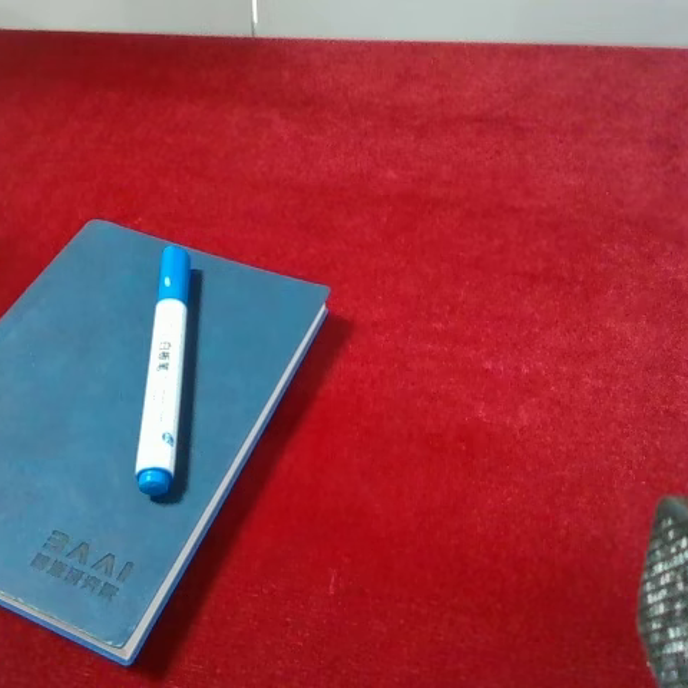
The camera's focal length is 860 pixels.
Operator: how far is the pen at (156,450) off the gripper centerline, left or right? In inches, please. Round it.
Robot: left: 2
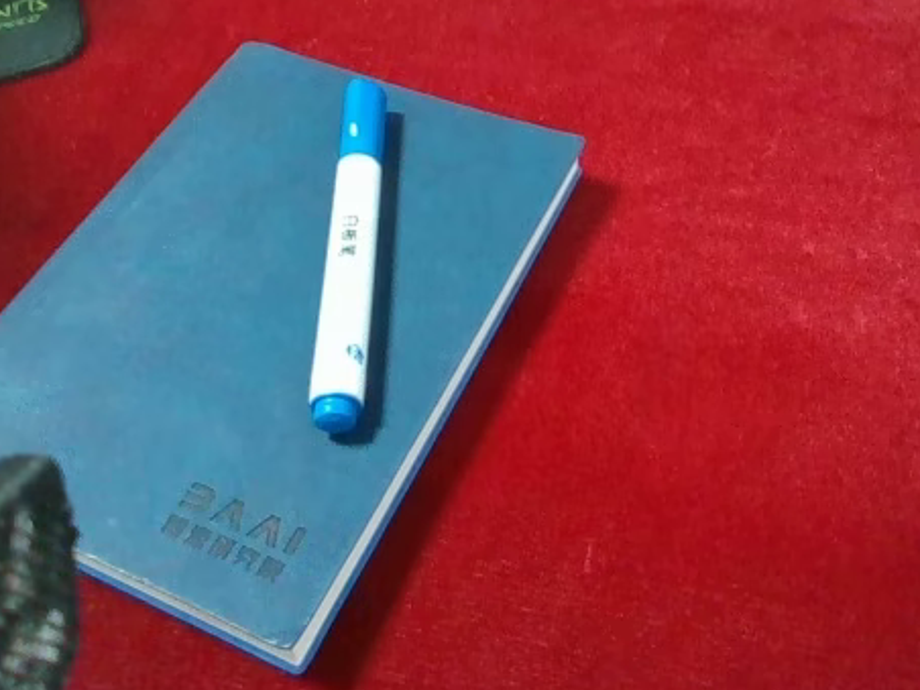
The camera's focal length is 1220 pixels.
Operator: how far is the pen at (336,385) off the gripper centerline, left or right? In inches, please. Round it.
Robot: left: 2
